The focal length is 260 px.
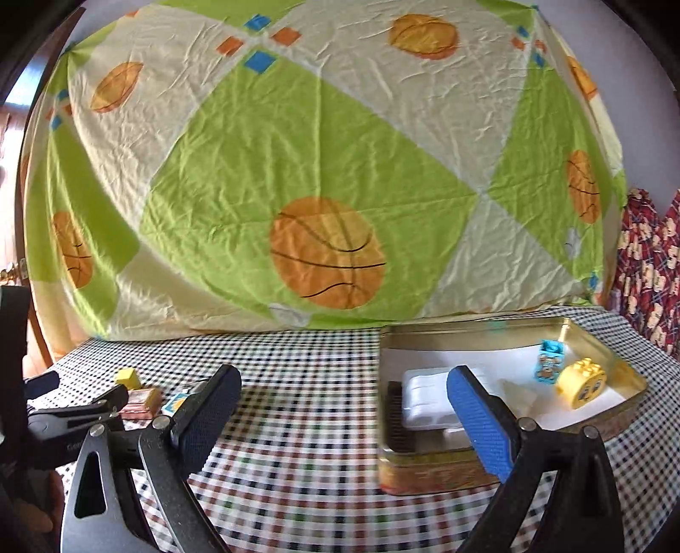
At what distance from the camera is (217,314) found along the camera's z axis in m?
0.394

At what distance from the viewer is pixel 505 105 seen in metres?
0.295

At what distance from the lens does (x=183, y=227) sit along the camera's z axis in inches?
12.63

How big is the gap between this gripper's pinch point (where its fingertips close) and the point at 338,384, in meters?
0.172

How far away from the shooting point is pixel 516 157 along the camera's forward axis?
322 millimetres

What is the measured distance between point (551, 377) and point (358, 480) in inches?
9.15

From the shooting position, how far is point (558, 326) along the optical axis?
28.1 centimetres

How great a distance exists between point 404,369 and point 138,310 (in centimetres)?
43.9

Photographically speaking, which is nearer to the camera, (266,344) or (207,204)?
(207,204)

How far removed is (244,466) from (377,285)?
0.281 m

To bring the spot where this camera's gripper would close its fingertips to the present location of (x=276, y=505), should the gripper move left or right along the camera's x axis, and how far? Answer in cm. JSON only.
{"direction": "left", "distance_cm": 4.8}

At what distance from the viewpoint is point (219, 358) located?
344 millimetres

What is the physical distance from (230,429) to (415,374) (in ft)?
0.601

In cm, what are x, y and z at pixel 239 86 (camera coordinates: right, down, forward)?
(-14.8, -29.5, 26.5)

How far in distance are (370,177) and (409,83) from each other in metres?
0.171

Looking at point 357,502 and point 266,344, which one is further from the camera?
point 266,344

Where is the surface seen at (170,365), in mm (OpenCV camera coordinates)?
(-258, 108, 320)

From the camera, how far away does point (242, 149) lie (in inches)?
11.59

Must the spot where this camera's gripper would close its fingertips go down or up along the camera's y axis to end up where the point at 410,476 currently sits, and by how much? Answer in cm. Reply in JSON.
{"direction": "down", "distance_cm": 8.1}

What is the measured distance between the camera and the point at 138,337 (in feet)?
1.198

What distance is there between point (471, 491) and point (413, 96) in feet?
1.508

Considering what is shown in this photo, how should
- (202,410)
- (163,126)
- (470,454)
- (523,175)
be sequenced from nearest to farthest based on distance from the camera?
(202,410) → (470,454) → (163,126) → (523,175)

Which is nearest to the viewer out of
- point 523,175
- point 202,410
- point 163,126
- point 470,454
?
point 202,410

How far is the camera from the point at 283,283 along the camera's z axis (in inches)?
13.94

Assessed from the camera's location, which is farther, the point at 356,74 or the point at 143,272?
the point at 143,272

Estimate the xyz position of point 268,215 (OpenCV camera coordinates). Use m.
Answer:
(-0.098, -0.103, 0.326)

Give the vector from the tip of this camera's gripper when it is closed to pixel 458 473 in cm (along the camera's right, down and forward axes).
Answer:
(7.5, 8.3, 0.0)
